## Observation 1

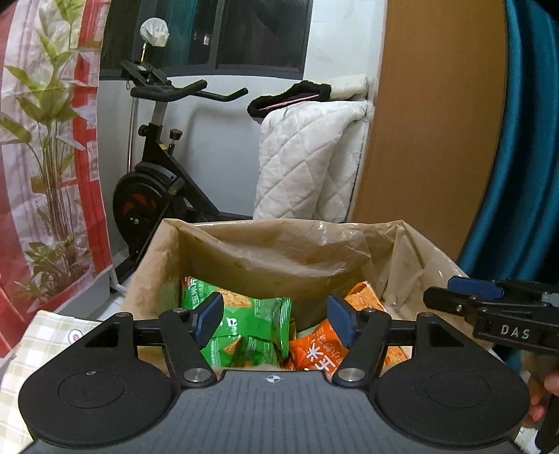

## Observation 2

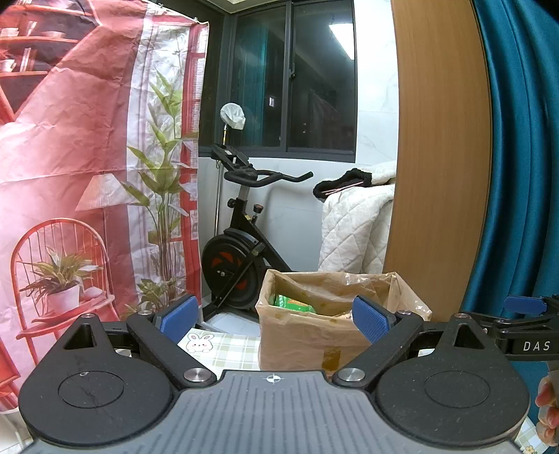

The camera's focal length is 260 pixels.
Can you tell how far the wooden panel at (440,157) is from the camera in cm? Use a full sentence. Along the camera's viewing axis, the wooden panel at (440,157) is 63.3 centimeters out.
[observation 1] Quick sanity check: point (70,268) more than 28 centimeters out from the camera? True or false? true
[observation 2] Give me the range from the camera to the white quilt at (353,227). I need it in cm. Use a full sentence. Measured from the camera, the white quilt at (353,227) is 93.4 centimeters away.
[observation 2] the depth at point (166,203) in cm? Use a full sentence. As far as I can tell, point (166,203) is 102.9 centimeters from the camera.
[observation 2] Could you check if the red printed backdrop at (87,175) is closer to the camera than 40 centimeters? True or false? false
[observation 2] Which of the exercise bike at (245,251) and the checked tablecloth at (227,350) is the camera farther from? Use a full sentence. Between the exercise bike at (245,251) and the checked tablecloth at (227,350), the greater distance from the camera belongs to the exercise bike.
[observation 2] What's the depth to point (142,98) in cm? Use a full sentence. The range from the camera to point (142,98) is 79.8 centimeters.
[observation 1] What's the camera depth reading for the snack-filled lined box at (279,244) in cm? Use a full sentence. Measured from the camera, the snack-filled lined box at (279,244) is 28.8 centimeters away.
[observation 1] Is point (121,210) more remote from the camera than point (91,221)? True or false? true
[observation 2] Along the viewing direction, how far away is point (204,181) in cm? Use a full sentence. The camera sees point (204,181) at a depth of 164.2 centimeters.
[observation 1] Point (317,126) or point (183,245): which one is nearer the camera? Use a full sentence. Looking at point (317,126) and point (183,245), the camera sits closer to point (183,245).
